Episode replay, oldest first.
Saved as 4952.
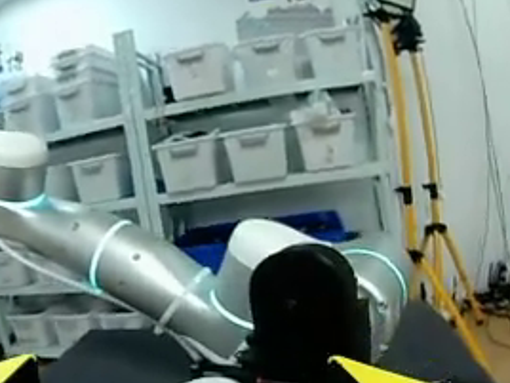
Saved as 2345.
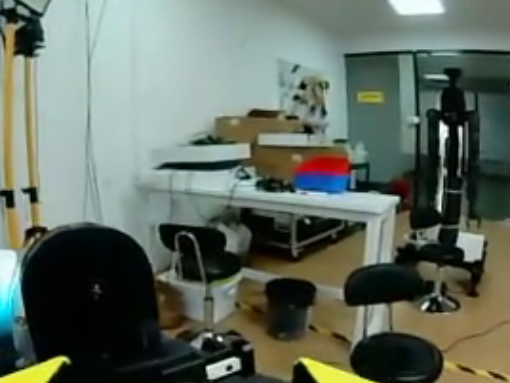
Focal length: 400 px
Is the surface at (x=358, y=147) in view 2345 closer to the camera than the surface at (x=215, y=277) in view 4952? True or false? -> false
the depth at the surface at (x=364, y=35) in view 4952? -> approximately 170 cm
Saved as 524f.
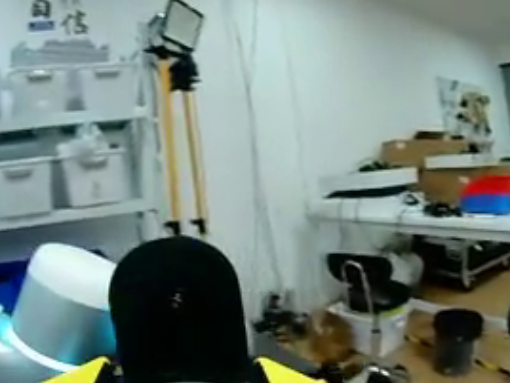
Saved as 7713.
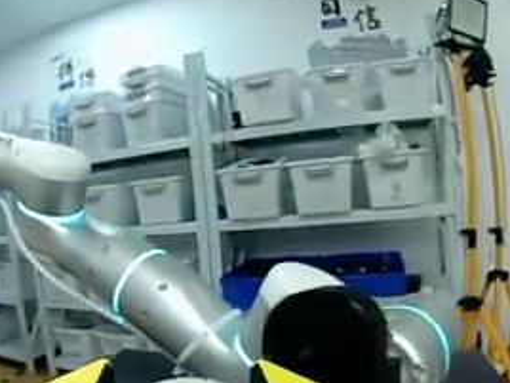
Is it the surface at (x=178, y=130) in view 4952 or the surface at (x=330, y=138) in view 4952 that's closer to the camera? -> the surface at (x=330, y=138) in view 4952
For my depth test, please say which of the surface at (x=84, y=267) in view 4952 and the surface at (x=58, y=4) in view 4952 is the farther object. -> the surface at (x=58, y=4) in view 4952
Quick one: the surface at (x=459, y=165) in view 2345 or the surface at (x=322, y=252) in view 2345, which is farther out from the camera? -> the surface at (x=322, y=252) in view 2345
